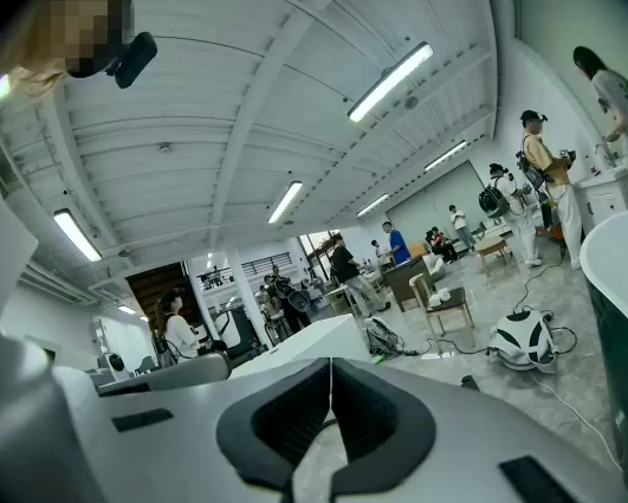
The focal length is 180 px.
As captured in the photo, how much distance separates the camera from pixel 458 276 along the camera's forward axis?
9.517 feet

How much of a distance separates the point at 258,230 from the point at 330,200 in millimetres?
1995

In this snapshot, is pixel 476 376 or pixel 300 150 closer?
pixel 476 376

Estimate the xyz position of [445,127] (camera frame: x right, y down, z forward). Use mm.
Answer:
(2729, -2765, 2873)

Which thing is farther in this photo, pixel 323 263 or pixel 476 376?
pixel 323 263

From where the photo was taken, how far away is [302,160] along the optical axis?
276.0 cm

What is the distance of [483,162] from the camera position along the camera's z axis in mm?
3303

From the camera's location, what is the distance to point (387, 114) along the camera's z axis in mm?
2236

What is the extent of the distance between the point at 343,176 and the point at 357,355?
3.423 metres

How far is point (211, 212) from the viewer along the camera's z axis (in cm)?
297.6

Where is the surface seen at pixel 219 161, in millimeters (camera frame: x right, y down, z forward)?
(-1226, -1167, 2090)

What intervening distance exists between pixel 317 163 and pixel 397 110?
1537 millimetres

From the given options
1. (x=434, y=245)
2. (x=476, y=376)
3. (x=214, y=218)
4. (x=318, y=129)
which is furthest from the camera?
(x=434, y=245)

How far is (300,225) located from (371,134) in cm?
277.0

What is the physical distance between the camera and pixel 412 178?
175.39 inches

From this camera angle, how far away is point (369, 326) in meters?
1.757

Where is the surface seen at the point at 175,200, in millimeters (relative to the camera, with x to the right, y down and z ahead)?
(-2030, -772, 2281)

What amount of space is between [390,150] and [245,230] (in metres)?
3.687

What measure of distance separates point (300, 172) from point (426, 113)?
2487 millimetres

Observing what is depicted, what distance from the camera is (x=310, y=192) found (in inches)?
150.39

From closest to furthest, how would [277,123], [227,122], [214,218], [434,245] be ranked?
[227,122]
[277,123]
[214,218]
[434,245]

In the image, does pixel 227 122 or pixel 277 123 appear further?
pixel 277 123

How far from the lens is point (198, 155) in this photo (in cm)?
184.6
